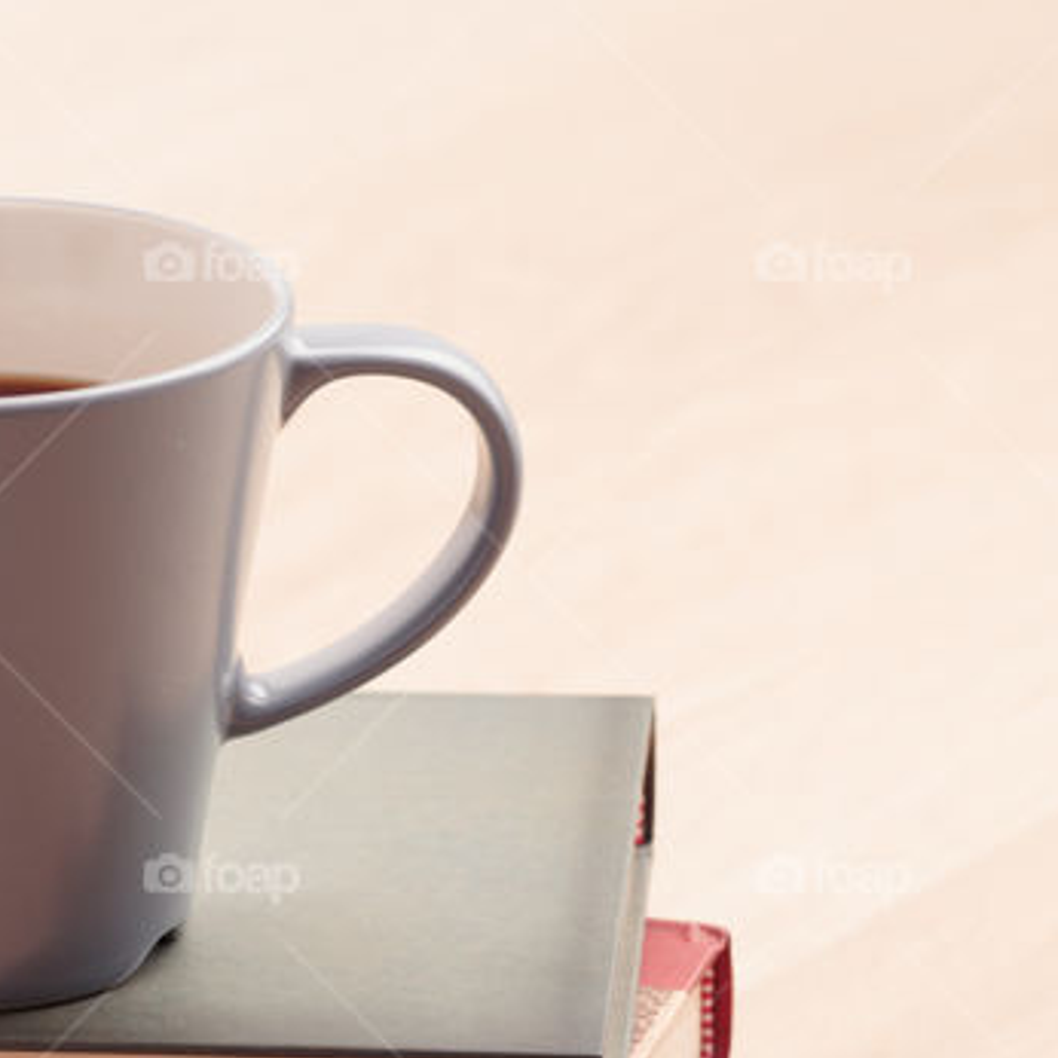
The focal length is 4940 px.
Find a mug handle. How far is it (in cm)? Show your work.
Location: (444, 567)
Opposite edges: (340, 695), (441, 337)
Apparent span = sqrt((441 - 340)^2 + (695 - 337)^2) = 372 px
Real span ≈ 5.2 cm
Distance from the camera = focal length * real span / apparent span = 4940 * 5.2 / 372 = 69.1 cm
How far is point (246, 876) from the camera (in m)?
0.720
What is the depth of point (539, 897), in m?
0.708
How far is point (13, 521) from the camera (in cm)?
64.2
